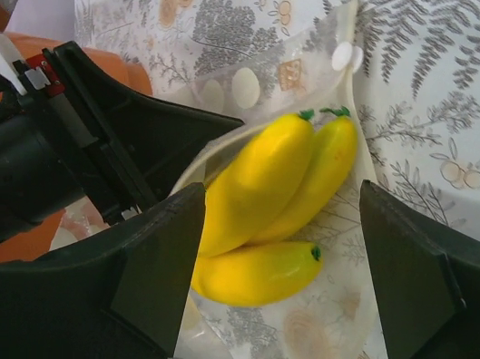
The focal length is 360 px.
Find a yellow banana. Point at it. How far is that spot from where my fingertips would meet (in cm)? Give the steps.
Where the fingertips would meet: pixel (281, 191), depth ≈ 14.9 cm
Yellow banana: pixel (263, 275), depth ≈ 17.9 cm
Ahead = object depth − fingertip depth = 17.9 − 14.9 = 3.0 cm
Right of the fingertips ≈ -1.0 cm
Down from the fingertips ≈ 4.6 cm
Total distance = √(ahead² + right² + down²) = √(3.0² + (-1.0)² + 4.6²) = 5.6 cm
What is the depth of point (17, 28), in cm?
60.9
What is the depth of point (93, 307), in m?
0.06
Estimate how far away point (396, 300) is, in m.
0.10
